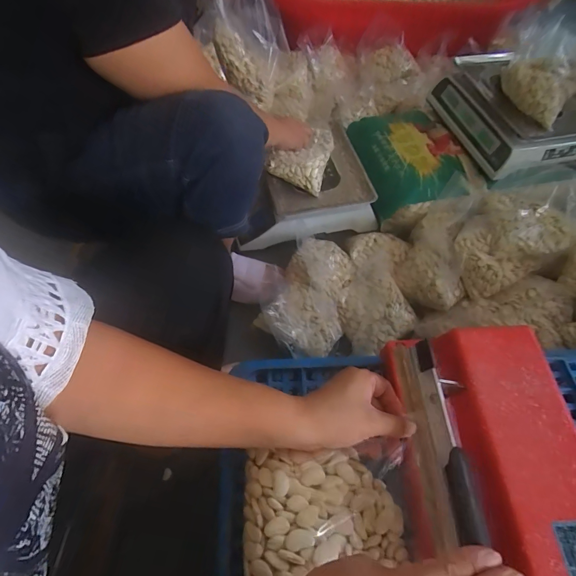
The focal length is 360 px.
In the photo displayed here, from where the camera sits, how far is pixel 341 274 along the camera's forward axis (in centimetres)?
80.2

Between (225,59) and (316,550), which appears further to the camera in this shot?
(225,59)

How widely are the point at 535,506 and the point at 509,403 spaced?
81 millimetres

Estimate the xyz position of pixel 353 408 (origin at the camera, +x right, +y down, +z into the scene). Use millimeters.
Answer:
(59, 108, 322)

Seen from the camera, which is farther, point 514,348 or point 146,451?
point 146,451

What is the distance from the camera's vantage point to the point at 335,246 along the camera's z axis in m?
0.82

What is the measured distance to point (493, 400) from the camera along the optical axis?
330mm

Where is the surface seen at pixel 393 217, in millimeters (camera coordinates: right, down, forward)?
(249, -167, 850)

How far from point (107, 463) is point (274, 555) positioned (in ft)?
1.50

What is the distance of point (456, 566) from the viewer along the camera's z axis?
0.24 metres

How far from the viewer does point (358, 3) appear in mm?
1052

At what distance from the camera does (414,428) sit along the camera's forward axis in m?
0.34

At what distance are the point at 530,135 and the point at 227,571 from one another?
3.135 feet

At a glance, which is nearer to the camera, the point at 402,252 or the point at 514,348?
the point at 514,348

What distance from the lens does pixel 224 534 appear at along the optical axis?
34.9 centimetres

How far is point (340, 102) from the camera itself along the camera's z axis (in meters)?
1.07

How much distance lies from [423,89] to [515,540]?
3.969ft

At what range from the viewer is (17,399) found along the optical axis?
211 mm

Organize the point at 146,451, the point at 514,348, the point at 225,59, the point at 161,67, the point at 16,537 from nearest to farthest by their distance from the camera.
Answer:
1. the point at 16,537
2. the point at 514,348
3. the point at 161,67
4. the point at 146,451
5. the point at 225,59

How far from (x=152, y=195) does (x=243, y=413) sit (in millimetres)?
349

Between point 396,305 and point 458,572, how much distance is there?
538mm

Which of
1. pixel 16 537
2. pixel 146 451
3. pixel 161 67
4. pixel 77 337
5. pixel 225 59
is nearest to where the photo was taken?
pixel 16 537

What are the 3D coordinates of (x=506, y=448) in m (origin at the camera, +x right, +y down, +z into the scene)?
(0.187, 0.137, 0.308)
